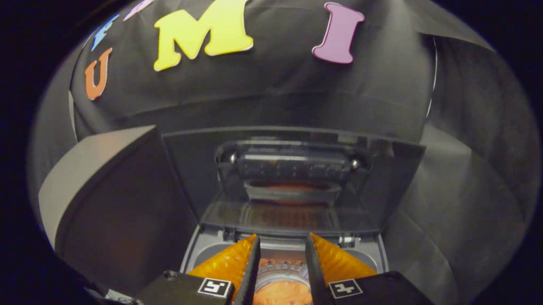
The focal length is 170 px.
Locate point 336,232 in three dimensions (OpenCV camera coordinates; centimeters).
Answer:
(11.3, 16.1, 25.8)

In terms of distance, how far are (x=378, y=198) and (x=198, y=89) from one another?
58.3 cm

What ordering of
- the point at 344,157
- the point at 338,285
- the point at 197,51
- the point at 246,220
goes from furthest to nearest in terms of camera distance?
the point at 197,51, the point at 246,220, the point at 344,157, the point at 338,285

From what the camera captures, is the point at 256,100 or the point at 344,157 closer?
the point at 344,157

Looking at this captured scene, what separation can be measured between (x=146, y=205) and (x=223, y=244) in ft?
0.53

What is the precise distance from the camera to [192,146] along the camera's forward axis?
0.21 metres

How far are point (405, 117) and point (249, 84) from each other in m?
0.55

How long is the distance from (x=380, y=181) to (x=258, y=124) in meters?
0.44

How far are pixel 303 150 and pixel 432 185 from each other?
0.57 meters

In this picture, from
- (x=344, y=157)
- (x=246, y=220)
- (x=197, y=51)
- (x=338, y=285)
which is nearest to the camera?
(x=338, y=285)

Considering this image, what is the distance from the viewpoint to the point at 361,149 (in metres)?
0.18

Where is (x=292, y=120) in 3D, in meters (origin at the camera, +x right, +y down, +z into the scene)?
(0.067, -0.122, 0.556)

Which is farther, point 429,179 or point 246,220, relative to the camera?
point 429,179

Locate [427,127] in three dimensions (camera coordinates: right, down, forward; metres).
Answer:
(0.562, -0.128, 0.435)

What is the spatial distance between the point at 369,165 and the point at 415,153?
2.99 inches

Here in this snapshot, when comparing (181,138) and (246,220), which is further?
(246,220)

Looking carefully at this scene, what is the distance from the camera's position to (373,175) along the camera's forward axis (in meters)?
0.20

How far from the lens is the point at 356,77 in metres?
0.45

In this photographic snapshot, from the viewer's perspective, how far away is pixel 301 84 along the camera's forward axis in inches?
19.20

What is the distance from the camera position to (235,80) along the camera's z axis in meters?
0.48

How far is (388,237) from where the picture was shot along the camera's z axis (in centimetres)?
57.5

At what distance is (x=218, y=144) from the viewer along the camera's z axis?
0.662ft

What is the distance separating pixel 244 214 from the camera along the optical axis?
259 millimetres
